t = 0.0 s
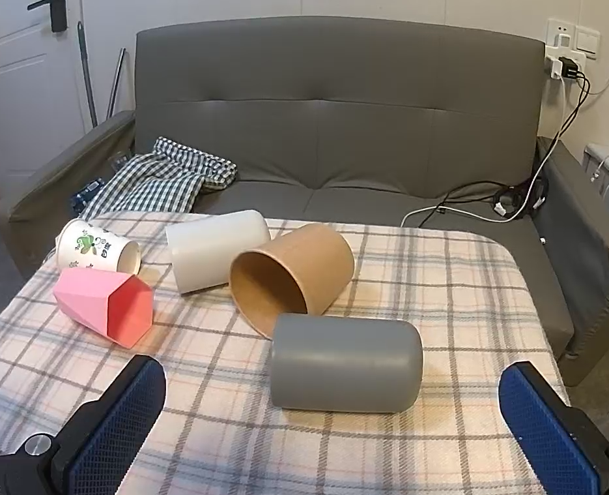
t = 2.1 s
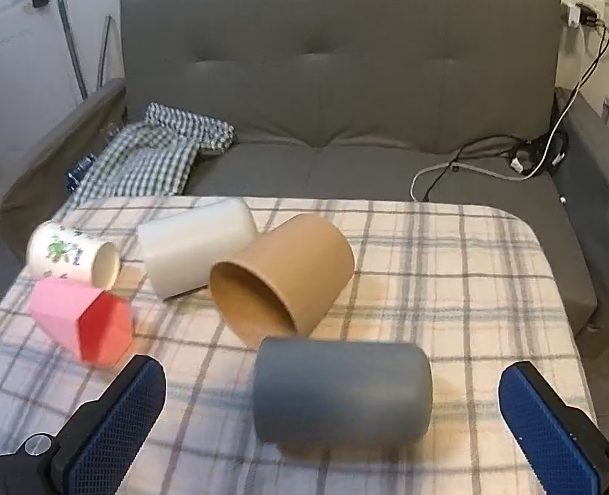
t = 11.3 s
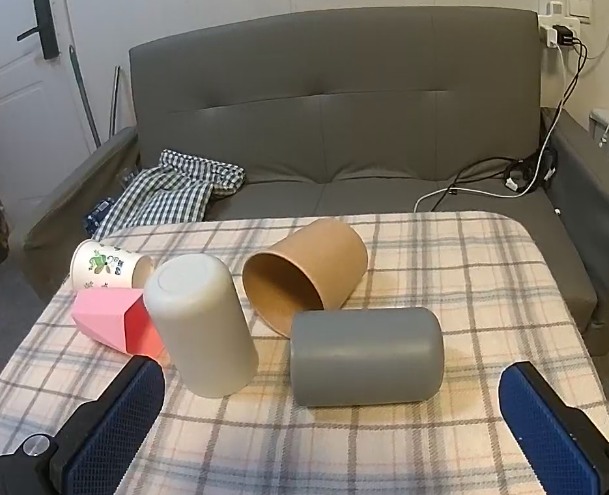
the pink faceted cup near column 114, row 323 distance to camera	12.5 inches
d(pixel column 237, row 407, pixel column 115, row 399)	9.2 inches
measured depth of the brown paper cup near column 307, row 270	11.9 inches
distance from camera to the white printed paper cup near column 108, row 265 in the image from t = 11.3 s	15.3 inches
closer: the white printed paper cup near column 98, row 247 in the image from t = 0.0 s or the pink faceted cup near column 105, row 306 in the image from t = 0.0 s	the pink faceted cup
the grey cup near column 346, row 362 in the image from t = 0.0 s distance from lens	10.0 inches
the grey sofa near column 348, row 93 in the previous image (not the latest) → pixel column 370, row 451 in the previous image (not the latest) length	32.7 inches
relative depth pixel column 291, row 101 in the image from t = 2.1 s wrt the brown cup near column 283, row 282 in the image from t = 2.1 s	26.9 inches
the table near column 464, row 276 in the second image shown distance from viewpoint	13.8 inches
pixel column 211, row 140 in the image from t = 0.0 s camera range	42.5 inches
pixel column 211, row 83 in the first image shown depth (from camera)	40.2 inches
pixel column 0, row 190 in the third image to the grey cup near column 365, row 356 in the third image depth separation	53.1 inches
